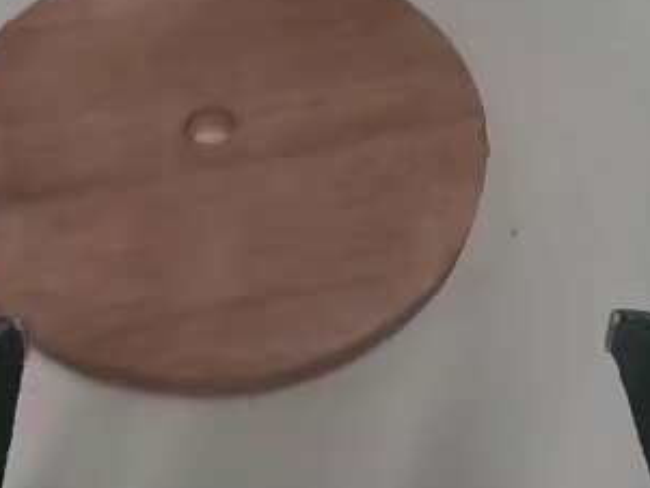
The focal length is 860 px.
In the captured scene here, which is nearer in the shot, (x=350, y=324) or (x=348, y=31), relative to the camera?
(x=350, y=324)

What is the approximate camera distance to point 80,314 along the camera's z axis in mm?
192

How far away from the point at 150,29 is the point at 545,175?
115 millimetres

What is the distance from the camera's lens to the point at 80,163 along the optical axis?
214 millimetres

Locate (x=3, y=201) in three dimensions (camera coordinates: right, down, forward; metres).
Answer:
(-0.081, -0.011, 0.208)

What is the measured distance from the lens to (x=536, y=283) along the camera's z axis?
0.210 metres

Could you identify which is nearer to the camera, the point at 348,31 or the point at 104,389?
the point at 104,389

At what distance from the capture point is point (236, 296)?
0.196 metres

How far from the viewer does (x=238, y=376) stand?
186 millimetres

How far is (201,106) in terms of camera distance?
22.4 centimetres

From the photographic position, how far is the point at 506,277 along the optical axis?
0.211 metres

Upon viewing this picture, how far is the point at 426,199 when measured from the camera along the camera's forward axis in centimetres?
21.1

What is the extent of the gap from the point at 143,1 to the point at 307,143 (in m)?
0.070

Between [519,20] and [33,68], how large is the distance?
0.141 metres

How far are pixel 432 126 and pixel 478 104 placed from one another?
0.57 inches

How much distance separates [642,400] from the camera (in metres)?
0.098

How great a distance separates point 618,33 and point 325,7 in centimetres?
8.6

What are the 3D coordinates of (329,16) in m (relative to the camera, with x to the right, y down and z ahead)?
(0.001, -0.064, 0.242)

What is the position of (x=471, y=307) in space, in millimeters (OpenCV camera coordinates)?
(34, 15, 206)

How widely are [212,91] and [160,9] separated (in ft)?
0.115
